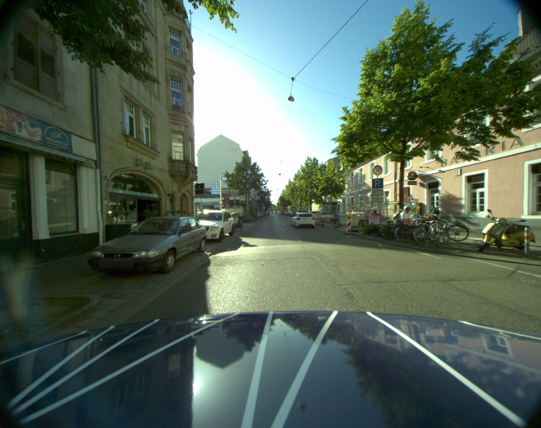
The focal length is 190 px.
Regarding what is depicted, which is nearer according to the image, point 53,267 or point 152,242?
point 152,242

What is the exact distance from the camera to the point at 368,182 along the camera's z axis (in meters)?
24.6

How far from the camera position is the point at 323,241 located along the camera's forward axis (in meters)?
9.91

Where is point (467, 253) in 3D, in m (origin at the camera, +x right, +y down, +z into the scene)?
(6.98, 1.34, 6.78)

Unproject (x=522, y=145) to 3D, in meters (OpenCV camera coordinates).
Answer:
(12.45, -3.51, 9.44)

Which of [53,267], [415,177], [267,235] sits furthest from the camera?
[415,177]

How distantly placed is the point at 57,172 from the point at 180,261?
232 inches

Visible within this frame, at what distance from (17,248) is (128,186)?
1041cm

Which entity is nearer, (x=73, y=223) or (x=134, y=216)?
(x=73, y=223)

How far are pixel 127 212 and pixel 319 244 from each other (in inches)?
335

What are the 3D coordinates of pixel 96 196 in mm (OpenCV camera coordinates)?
(-6819, -750, 7416)

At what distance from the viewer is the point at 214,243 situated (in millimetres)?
10030

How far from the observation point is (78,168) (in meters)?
6.77

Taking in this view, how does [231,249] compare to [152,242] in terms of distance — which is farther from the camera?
[231,249]

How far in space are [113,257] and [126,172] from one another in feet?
23.2

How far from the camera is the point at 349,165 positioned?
11393 millimetres

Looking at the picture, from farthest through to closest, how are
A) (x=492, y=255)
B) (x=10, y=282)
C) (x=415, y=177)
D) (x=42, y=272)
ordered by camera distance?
(x=415, y=177) > (x=492, y=255) > (x=42, y=272) > (x=10, y=282)

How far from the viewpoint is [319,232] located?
46.2 ft

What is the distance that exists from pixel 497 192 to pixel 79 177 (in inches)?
780

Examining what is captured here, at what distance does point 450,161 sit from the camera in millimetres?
13170

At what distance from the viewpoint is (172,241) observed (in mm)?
5194

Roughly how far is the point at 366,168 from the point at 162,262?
26.6 meters

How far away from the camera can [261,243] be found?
10102mm
